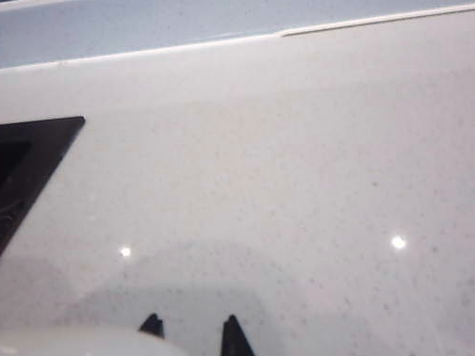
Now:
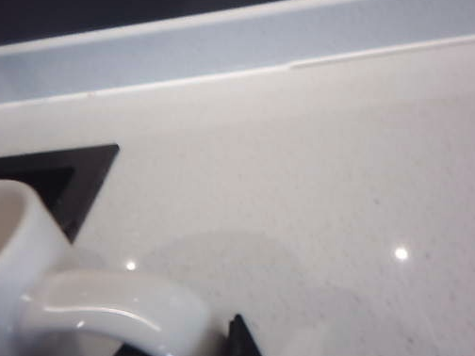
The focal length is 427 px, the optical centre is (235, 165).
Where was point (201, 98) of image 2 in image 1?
[181, 68]
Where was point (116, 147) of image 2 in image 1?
[81, 119]
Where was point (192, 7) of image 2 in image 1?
out of view
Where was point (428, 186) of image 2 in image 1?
[436, 166]
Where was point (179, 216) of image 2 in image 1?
[144, 197]
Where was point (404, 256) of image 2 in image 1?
[407, 249]
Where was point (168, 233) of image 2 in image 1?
[129, 217]
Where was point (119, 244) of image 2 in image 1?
[71, 229]
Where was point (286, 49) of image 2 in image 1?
[277, 14]
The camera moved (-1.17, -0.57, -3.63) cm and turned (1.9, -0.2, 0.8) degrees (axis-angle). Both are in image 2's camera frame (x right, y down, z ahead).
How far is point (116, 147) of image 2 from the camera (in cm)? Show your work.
Same point in image 1: (81, 119)
Lens distortion: small
Corrected for the turn = (81, 119) rotated by (-1.9, 0.2, -0.8) degrees = (83, 135)
Shift in x = 83 - 116 = -33 px
Pixels from centre = 83 - 235 = -152 px
Depth = (focal length * move right - pixels from centre * move ahead) / shift = (427 * (-1.17) - (-152) * (-3.63)) / (-33) = (-499.59 - 551.76) / (-33) = -1051.35 / (-33) = 31.9 cm
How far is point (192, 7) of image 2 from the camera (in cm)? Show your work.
Same point in image 1: out of view, so can't triangulate
Depth by eye ≈ 38.8 cm
